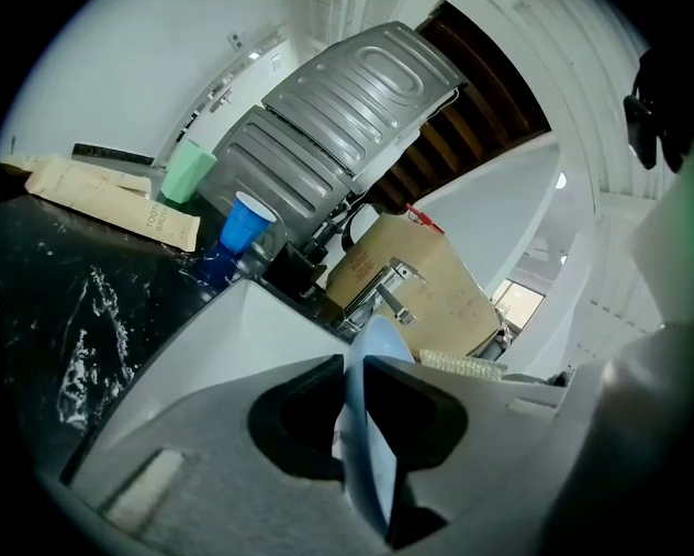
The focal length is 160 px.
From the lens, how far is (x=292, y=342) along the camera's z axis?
28.1 cm

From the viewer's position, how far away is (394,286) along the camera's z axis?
0.332 meters

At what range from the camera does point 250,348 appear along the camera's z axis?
0.837 feet

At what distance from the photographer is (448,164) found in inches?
49.83

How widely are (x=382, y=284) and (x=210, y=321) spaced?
0.286 metres

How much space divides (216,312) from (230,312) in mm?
51

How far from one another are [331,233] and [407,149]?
178.2cm

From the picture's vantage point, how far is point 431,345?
0.494 m

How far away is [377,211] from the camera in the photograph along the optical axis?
4.000 ft

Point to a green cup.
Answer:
[190, 175]

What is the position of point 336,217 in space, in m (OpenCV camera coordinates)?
(-0.040, -0.233, 0.609)

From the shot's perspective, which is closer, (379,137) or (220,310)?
(220,310)

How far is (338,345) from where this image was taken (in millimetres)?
305

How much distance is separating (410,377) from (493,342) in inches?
67.61

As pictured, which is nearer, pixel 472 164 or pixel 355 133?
pixel 355 133

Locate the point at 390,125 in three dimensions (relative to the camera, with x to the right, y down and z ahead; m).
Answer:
(0.155, -0.551, 0.460)

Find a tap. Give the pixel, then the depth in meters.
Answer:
(393, 287), 0.333 meters

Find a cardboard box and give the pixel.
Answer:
(418, 278)

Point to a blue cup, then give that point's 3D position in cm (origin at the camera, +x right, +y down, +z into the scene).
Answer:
(246,228), at (-14.7, -7.3, 21.6)

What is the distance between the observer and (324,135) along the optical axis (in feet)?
1.485
